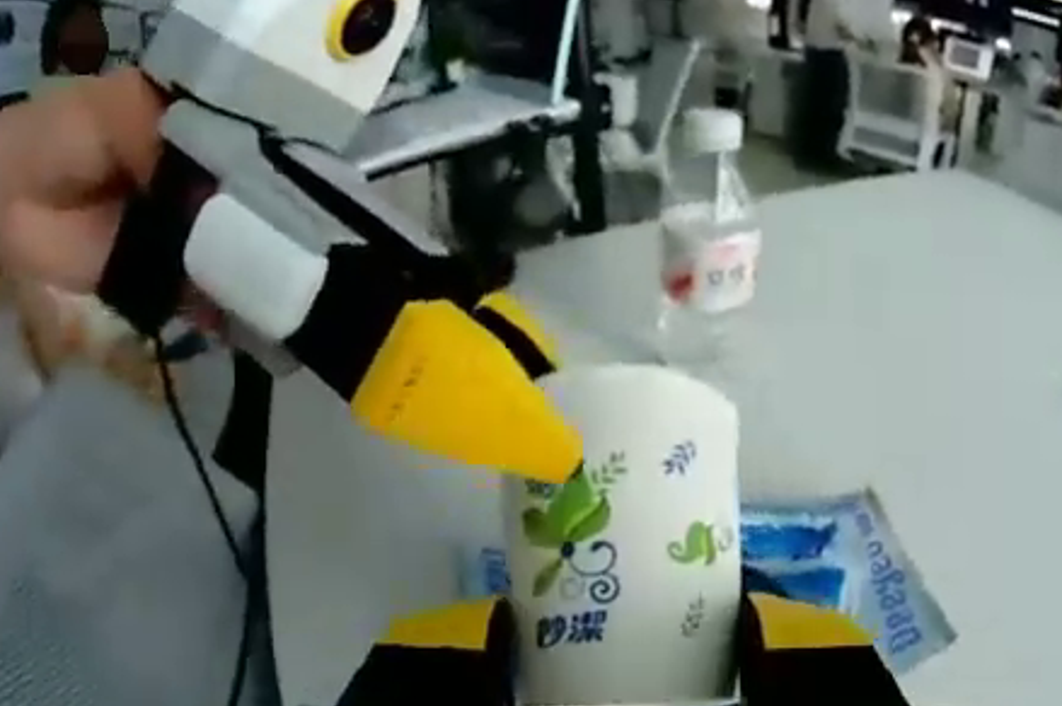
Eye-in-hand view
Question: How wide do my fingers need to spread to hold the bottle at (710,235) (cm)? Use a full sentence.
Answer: Edge to edge, the bottle at (710,235) spans 5.8 cm.

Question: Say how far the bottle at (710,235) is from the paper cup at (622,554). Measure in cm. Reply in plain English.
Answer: Straight-line distance, the bottle at (710,235) to the paper cup at (622,554): 21.4 cm.

